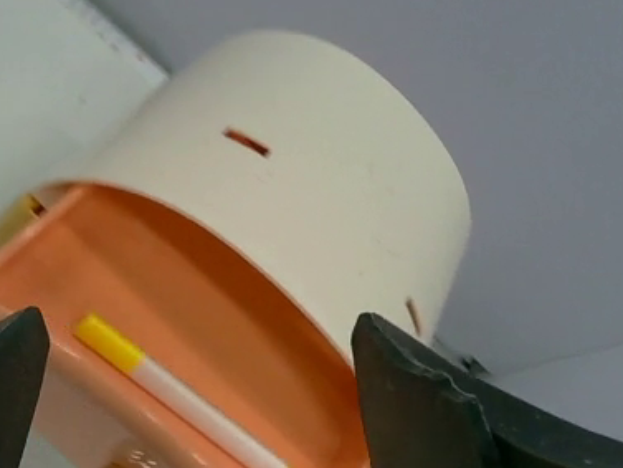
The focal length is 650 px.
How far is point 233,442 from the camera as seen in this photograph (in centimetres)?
29.3

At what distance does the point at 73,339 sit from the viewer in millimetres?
270

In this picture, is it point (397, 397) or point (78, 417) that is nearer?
point (397, 397)

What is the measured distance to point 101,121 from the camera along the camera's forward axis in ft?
1.76

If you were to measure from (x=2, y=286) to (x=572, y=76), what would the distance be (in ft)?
1.38

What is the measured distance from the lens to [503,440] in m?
0.08

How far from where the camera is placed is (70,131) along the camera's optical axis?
1.686 feet

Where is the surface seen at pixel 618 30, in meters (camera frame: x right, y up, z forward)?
(0.204, 0.136, 0.466)

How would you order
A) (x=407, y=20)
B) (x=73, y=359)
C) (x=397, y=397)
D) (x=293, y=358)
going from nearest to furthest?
(x=397, y=397), (x=73, y=359), (x=293, y=358), (x=407, y=20)

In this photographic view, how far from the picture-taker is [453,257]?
0.38 meters

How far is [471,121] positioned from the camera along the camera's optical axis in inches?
21.65

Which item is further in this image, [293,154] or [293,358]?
[293,358]

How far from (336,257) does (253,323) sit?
0.07 meters

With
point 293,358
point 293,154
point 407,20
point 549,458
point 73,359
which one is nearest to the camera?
point 549,458

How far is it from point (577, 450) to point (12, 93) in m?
0.51

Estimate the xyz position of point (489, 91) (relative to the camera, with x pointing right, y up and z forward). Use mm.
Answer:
(137, 110, 527)

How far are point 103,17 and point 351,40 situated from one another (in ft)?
0.77

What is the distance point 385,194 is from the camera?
0.32 m

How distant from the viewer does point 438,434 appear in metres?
0.10

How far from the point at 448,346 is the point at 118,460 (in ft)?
1.83

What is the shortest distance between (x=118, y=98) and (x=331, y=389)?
0.34 metres

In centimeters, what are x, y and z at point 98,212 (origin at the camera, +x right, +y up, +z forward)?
(-10.1, 1.0, 29.7)
